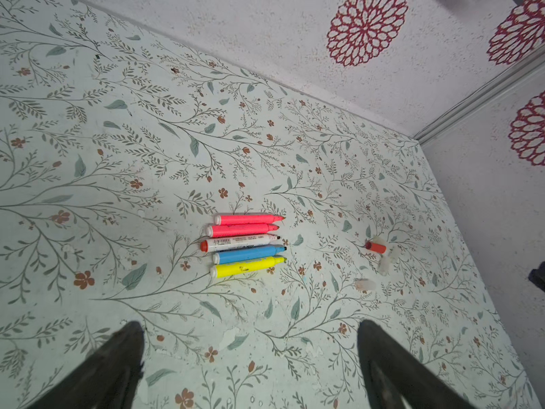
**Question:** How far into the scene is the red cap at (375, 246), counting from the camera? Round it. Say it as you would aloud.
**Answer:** Forty-eight centimetres.

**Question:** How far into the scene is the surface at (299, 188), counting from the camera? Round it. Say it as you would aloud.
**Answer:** Forty-six centimetres.

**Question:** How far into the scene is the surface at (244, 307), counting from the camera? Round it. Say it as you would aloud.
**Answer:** Thirty-one centimetres.

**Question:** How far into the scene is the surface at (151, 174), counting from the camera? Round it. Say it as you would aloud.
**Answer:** Thirty-two centimetres.

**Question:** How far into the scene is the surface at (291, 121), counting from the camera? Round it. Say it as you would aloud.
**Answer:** Fifty-four centimetres.

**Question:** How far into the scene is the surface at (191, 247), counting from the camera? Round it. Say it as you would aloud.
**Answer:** Thirty-one centimetres.

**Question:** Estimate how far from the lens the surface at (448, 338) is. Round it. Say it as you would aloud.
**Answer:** Forty-nine centimetres.

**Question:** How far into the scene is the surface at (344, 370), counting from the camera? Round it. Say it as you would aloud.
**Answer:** Thirty-five centimetres.

